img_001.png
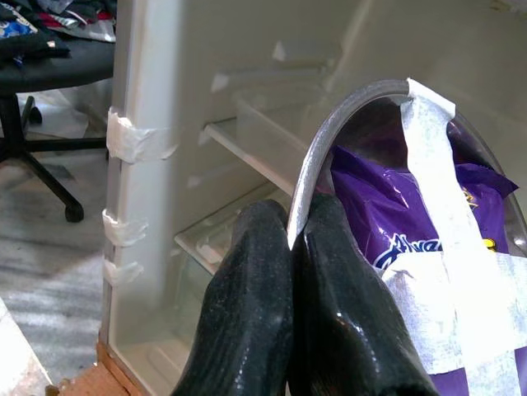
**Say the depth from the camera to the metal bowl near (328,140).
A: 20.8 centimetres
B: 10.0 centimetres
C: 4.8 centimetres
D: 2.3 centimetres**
B

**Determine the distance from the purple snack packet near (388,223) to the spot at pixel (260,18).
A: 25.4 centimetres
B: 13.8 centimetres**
A

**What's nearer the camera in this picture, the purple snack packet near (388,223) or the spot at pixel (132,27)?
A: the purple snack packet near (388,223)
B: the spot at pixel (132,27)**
A

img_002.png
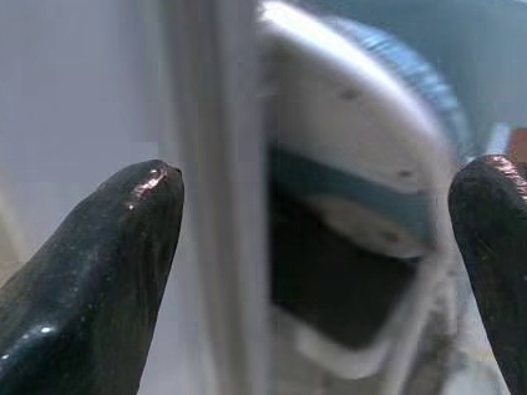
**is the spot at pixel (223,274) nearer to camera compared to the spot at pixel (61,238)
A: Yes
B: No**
B

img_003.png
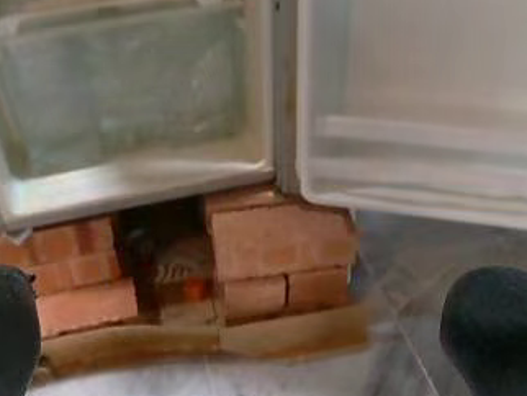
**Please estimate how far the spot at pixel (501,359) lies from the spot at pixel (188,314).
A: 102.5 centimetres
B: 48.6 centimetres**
A

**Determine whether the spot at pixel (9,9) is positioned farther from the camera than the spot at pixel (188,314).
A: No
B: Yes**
A

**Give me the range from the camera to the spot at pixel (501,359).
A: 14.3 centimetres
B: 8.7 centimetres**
B

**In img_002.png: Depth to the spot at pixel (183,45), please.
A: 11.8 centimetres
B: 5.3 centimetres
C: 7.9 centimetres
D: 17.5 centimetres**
D

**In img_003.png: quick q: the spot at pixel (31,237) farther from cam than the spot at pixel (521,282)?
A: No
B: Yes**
B

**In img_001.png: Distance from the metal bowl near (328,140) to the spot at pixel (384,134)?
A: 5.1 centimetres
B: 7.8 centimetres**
A

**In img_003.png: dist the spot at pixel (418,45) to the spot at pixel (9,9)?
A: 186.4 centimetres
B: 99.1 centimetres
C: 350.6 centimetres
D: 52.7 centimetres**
D

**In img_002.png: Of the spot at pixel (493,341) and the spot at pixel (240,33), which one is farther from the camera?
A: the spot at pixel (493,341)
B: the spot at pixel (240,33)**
B

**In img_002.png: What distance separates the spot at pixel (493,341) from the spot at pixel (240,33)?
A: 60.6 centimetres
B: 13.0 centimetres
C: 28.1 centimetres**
B

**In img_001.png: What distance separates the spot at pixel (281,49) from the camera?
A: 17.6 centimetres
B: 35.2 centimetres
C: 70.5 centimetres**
B

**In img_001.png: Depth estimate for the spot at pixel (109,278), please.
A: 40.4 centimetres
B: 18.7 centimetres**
A

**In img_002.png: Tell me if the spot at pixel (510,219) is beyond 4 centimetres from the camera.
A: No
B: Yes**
B

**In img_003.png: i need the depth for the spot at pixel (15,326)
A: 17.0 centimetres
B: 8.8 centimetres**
B

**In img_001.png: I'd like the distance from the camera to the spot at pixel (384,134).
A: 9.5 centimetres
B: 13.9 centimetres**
B

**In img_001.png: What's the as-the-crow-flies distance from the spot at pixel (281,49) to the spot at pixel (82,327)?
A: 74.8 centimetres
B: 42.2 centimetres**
A

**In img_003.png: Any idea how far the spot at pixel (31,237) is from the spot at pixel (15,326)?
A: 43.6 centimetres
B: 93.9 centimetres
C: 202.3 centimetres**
B

